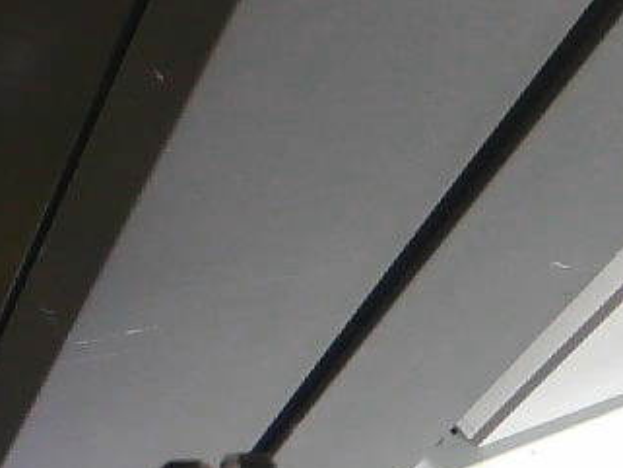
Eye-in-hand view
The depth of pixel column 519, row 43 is 80.7 centimetres.
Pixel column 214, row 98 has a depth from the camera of 59.0 centimetres.
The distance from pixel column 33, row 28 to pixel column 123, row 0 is 9.9 centimetres.
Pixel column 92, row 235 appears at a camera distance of 63.9 centimetres.
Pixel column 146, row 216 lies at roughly 62.5 centimetres from the camera.
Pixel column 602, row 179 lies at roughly 105.7 centimetres from the camera.
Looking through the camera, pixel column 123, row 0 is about 58.2 centimetres away.
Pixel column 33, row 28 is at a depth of 64.8 centimetres.
